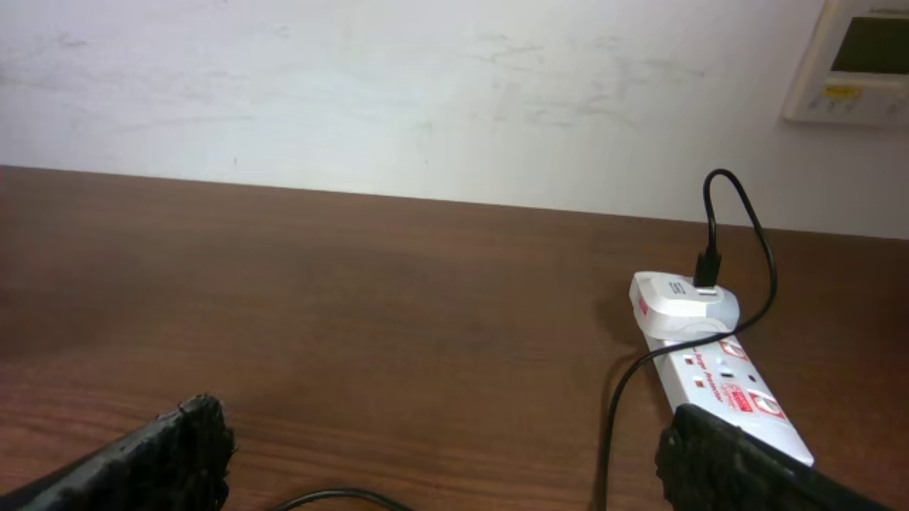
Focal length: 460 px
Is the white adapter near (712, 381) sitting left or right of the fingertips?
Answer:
right
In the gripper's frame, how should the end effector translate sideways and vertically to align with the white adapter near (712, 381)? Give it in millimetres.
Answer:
Right: 177 mm, then down: 137 mm.
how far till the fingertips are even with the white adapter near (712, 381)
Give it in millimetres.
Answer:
Approx. 177 mm.
